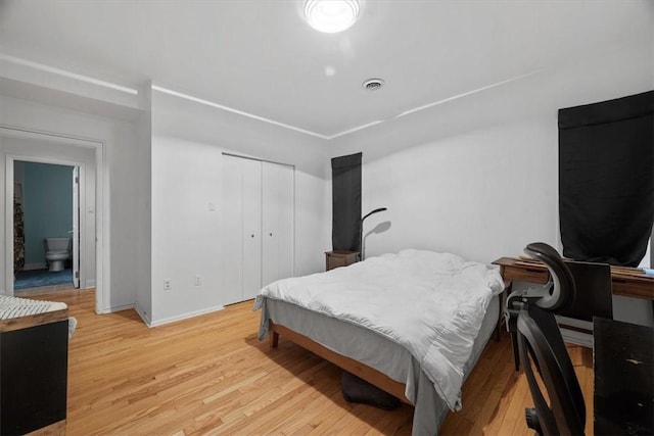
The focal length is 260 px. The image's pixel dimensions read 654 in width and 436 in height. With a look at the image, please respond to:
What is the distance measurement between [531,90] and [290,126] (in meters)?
2.96

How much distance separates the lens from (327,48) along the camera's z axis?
2.13 m

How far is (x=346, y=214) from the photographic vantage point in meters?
4.20

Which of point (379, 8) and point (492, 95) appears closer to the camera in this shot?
point (379, 8)

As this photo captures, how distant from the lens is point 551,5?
1.71m

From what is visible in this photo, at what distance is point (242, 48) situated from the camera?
2.14m

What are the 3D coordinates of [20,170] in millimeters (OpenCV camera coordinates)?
(-6028, -946, 5059)

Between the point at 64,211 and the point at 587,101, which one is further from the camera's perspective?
the point at 64,211

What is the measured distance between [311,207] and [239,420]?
10.5 ft

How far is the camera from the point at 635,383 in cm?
71

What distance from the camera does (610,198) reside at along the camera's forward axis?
215 cm

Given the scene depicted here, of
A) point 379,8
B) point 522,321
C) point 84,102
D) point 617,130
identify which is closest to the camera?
point 522,321

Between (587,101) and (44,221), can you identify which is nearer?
(587,101)

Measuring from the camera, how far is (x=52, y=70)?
94.7 inches

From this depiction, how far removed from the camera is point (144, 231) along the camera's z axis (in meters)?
2.98

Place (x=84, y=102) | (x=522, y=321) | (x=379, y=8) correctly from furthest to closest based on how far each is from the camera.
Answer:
(x=84, y=102)
(x=379, y=8)
(x=522, y=321)

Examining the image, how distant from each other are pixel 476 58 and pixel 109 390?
386 centimetres

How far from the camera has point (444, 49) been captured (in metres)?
2.15

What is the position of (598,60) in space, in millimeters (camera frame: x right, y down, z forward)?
(2379, -1380, 2252)

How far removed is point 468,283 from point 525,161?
4.64 ft

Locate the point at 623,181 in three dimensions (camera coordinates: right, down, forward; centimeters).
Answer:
(242, -30, 209)

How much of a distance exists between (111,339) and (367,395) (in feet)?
8.02

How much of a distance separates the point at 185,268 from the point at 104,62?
2.13 meters
